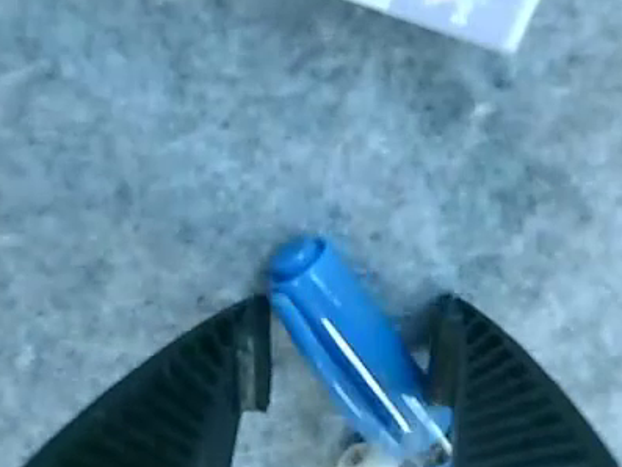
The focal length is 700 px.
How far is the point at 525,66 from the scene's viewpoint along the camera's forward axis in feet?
0.337

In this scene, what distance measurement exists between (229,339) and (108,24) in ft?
0.165

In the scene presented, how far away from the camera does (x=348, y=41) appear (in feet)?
0.334

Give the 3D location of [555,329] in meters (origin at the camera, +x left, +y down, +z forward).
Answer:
(-0.042, 0.016, 0.122)

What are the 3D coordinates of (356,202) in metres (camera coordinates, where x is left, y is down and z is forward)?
(-0.007, -0.005, 0.113)

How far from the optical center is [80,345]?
0.127 meters

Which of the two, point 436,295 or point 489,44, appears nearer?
point 489,44

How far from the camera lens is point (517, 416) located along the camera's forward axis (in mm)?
95

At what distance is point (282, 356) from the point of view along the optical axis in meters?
0.127

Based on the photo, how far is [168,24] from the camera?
101 millimetres

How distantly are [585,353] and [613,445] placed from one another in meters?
0.022

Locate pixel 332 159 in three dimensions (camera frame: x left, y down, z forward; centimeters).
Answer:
(-0.3, -1.2, 11.0)

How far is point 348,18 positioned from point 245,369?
0.182 feet

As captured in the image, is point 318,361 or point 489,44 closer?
point 489,44

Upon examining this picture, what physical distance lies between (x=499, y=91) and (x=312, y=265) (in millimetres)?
39

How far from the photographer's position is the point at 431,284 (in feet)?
0.391

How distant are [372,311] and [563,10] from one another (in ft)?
0.179

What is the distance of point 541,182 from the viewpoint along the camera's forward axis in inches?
4.35

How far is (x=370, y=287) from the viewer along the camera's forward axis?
0.393 ft

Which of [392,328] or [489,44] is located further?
[392,328]
